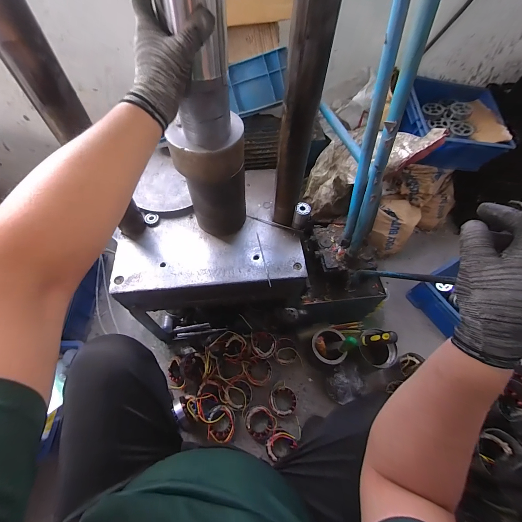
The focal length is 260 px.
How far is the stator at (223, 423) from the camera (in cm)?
80.7
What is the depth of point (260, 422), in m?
0.809
